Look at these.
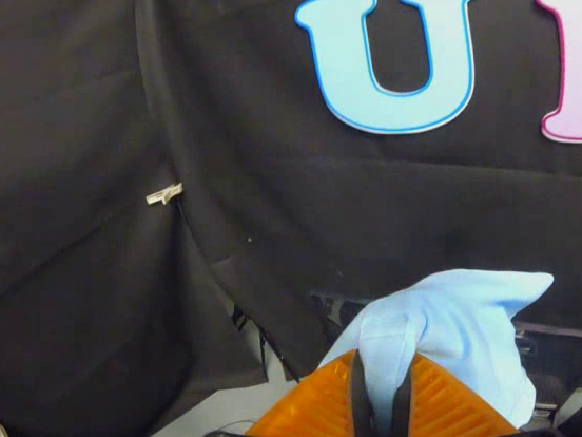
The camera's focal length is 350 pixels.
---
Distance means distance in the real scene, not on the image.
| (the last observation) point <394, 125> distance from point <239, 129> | 14 in. |
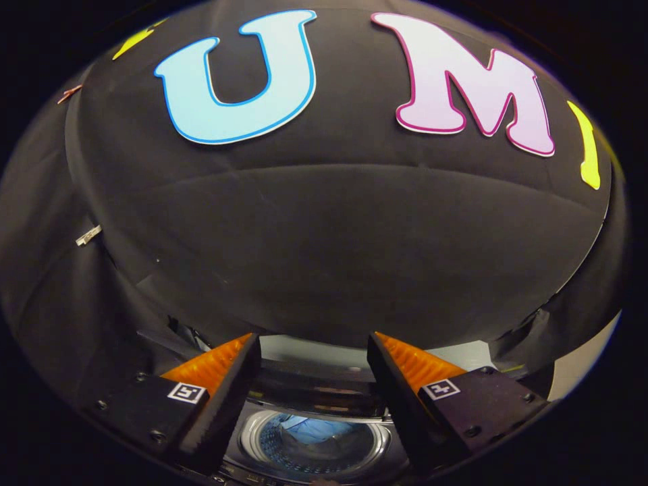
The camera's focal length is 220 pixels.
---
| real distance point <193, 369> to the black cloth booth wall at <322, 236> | 14 in. |
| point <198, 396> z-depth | 2 in. |
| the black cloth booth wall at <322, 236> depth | 17 in. |
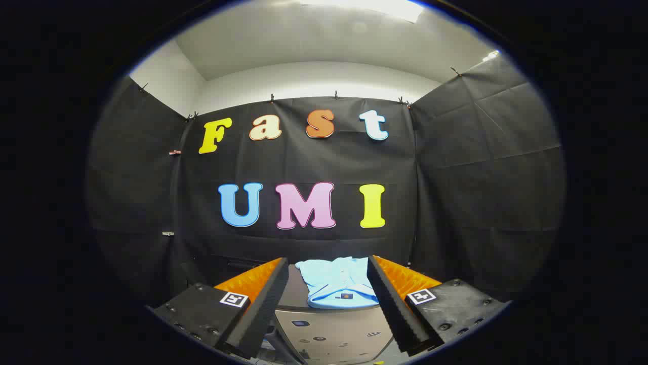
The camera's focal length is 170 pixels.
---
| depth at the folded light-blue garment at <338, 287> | 14 in. |
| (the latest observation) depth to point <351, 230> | 38 in. |
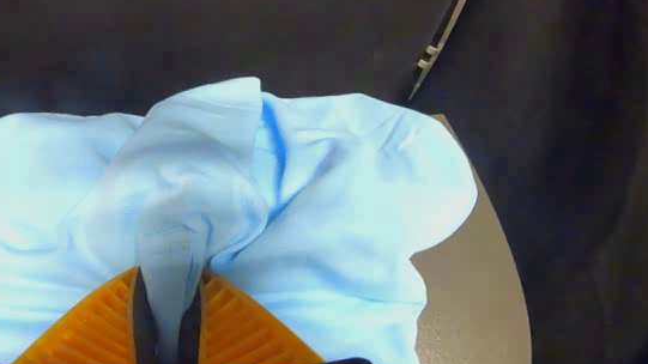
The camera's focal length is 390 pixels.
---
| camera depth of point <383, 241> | 7 in. |
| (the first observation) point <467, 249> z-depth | 24 in. |
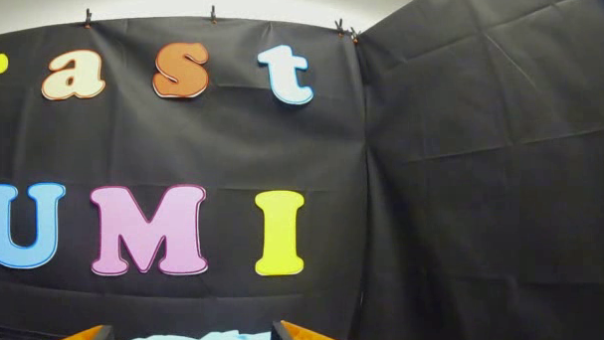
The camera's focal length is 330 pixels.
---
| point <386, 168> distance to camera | 47 in. |
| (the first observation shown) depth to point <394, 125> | 22 in. |
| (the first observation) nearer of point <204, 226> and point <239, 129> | Point <239, 129>. |
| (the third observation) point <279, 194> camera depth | 39 in. |
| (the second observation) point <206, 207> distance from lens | 16 in. |
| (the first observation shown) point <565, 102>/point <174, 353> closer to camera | Point <565, 102>. |
